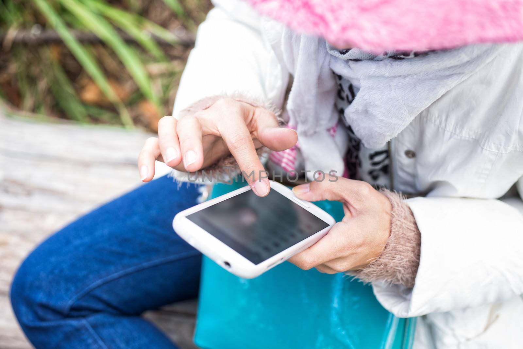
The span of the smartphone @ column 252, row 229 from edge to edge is 7.2 cm.
